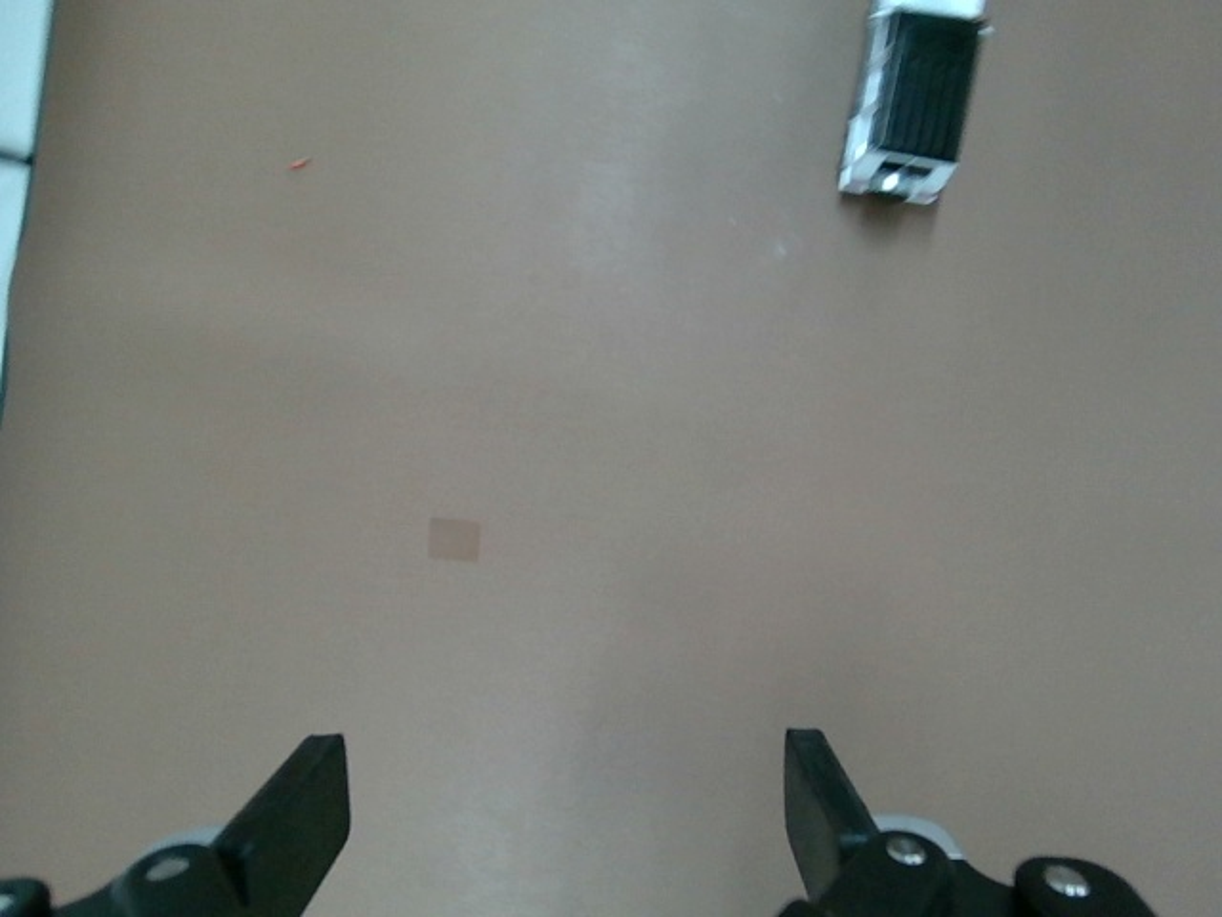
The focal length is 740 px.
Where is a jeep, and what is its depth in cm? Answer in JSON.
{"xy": [917, 100], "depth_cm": 36.4}
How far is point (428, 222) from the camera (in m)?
0.414
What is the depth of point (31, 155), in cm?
42.1
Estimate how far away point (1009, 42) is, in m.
0.393
